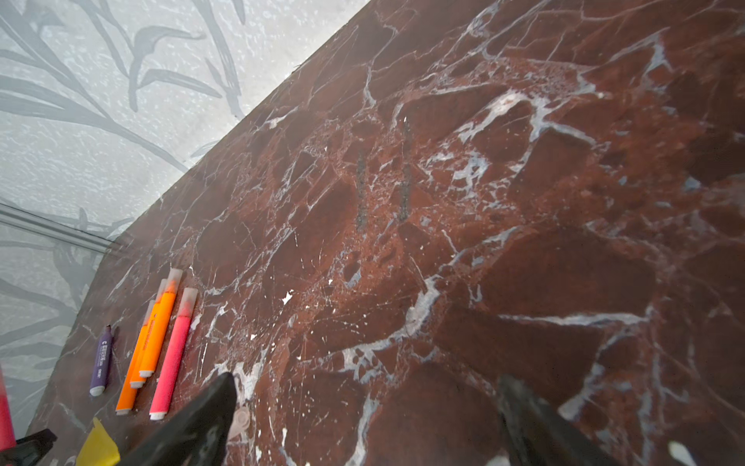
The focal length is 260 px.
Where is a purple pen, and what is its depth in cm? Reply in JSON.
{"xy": [99, 377], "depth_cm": 39.0}
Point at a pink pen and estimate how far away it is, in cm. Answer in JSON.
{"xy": [169, 372], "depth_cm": 29.0}
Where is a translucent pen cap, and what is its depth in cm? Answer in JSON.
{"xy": [189, 292], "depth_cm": 33.7}
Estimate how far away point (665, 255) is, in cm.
12.0
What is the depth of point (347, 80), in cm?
34.4
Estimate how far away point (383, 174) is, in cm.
24.0
